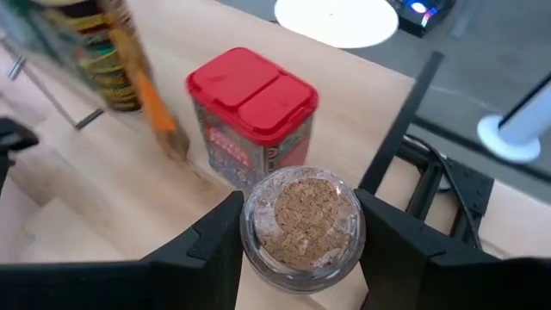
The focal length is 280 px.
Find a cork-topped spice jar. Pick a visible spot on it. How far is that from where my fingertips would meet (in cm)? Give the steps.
Where the fingertips would meet: pixel (300, 203), depth ~ 10.9 cm
Cork-topped spice jar: pixel (303, 222), depth ~ 8.1 cm
Forward = object depth - fingertip depth = 8.1 - 10.9 = -2.8 cm
Right of the fingertips ~ -0.2 cm
Down from the fingertips ~ 0.1 cm
Distance = sqrt(forward**2 + right**2 + down**2) = sqrt((-2.8)**2 + (-0.2)**2 + 0.1**2) = 2.8 cm
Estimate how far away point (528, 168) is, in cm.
142.3
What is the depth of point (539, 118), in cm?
123.1
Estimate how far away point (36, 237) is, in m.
0.325
